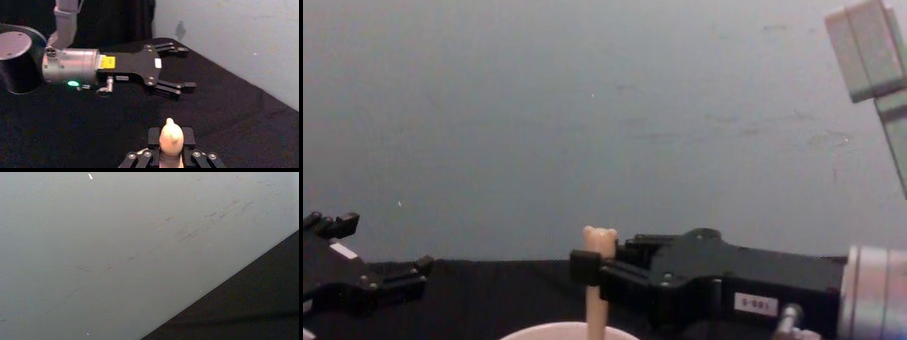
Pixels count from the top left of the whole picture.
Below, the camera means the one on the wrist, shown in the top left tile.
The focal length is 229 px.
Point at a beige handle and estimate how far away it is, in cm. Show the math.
Location: (170, 141)
Opposite edges: (168, 154), (175, 124)
Size in the image = sqrt((175 - 168)^2 + (154 - 124)^2) = 31 px
True size ≈ 1.9 cm
Distance from the camera = focal length * true size / size in the image = 229 * 1.9 / 31 = 14.0 cm
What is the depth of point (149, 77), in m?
0.337
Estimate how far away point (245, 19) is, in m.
0.546
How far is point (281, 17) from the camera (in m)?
0.459
